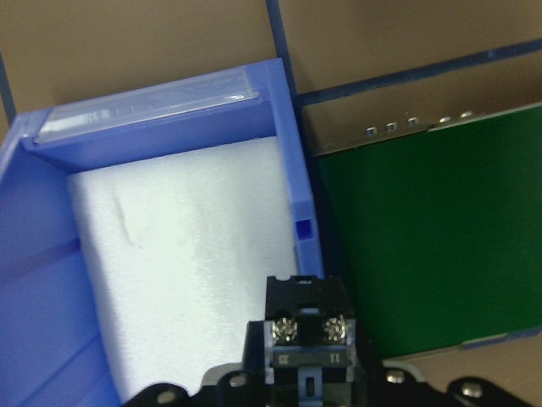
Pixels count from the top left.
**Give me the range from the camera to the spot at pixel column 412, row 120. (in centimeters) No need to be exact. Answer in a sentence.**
The z-distance from the camera to the spot at pixel column 412, row 120 is 33 centimeters.

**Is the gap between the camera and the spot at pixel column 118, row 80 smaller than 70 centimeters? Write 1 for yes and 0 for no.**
1

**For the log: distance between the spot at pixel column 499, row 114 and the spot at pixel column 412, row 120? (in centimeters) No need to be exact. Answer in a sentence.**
The distance from the spot at pixel column 499, row 114 to the spot at pixel column 412, row 120 is 7 centimeters.

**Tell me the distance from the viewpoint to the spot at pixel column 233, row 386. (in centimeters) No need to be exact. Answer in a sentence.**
The camera's distance to the spot at pixel column 233, row 386 comes out to 11 centimeters.

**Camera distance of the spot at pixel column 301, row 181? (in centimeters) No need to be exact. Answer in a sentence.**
In camera coordinates, the spot at pixel column 301, row 181 has a depth of 21 centimeters.

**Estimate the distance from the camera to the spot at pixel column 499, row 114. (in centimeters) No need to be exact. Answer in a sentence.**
Seen from the camera, the spot at pixel column 499, row 114 lies at a depth of 27 centimeters.

